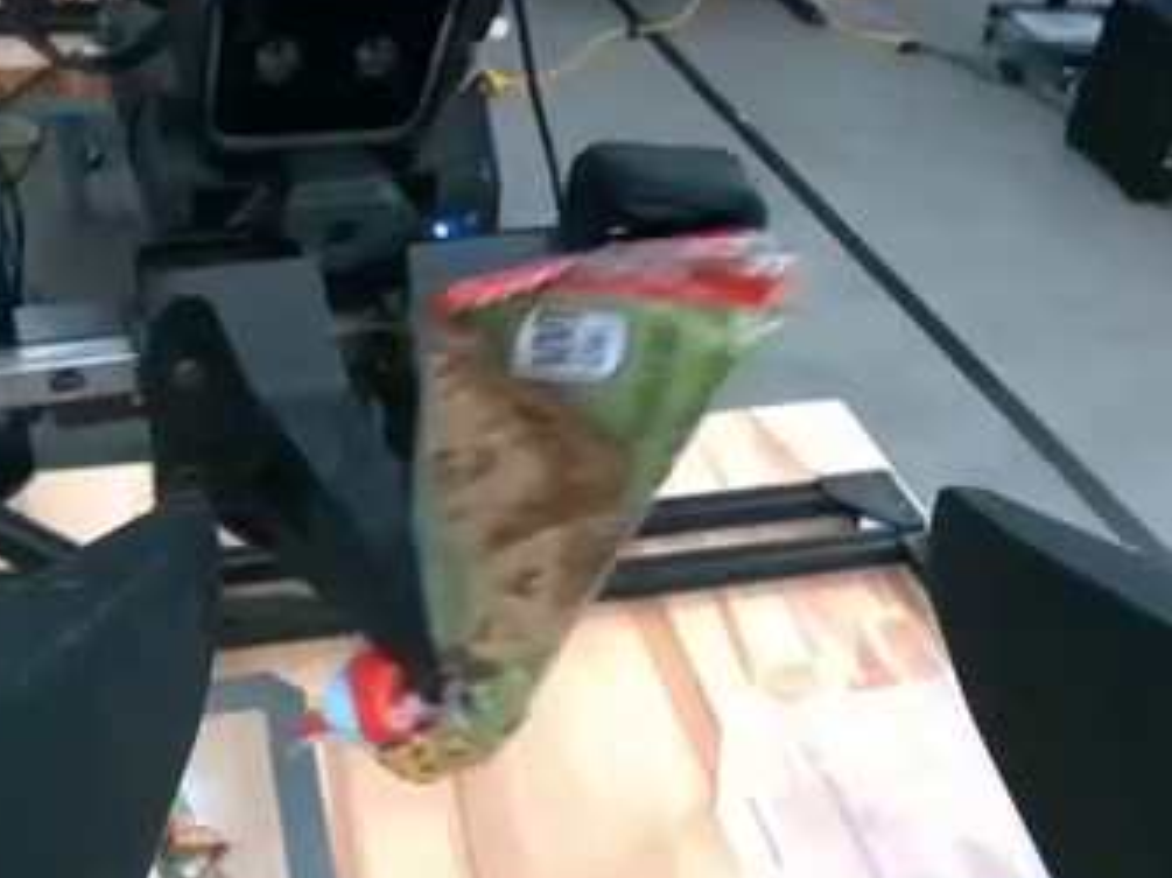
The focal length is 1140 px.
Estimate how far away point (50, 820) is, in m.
0.07
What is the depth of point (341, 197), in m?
0.21
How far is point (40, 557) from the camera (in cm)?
64.1
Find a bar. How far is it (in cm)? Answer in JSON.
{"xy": [540, 491], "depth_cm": 13.0}
